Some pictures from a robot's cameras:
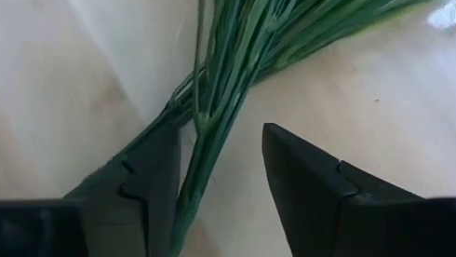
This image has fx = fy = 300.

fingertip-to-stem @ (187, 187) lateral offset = left by 0.015 m
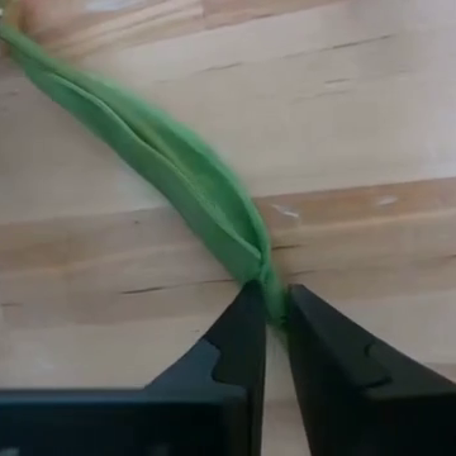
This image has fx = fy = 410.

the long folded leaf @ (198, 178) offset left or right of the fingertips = left by 0.023 m
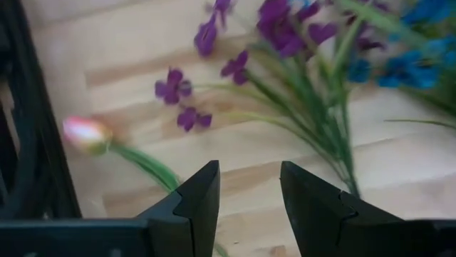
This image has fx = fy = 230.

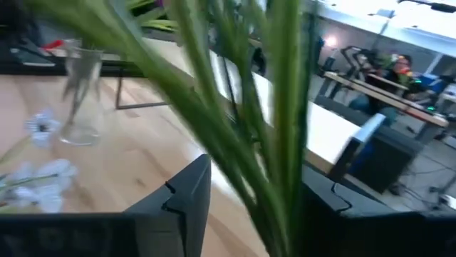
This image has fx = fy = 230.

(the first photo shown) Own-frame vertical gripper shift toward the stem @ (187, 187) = down
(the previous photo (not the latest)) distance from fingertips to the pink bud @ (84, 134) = 0.204 m
